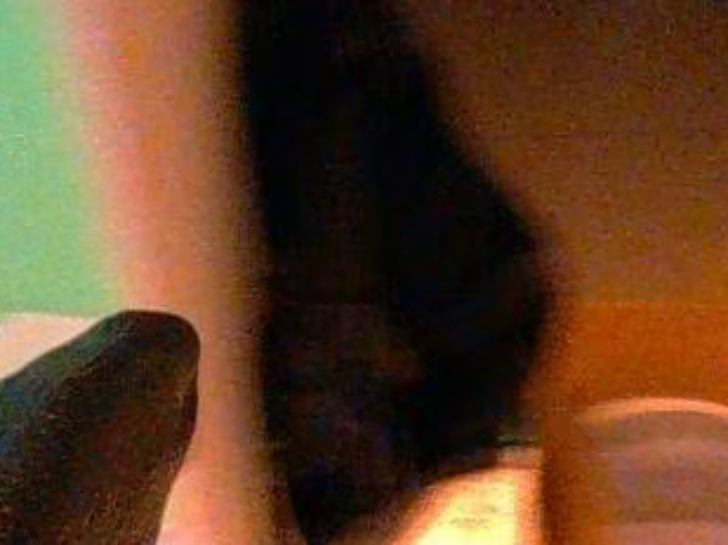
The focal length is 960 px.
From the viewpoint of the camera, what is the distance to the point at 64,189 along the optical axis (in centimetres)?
21.7

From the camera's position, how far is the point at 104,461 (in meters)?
0.079

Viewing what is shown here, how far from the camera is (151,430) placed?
0.295 ft

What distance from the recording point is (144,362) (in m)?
0.091

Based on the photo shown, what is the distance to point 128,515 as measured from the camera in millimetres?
84

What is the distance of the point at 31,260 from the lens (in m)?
0.228

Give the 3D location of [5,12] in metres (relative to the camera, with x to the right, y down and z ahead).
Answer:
(-0.069, -0.050, 0.189)

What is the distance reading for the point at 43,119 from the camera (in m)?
0.205

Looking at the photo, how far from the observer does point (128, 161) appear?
22.2cm

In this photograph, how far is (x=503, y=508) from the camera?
2.216 feet
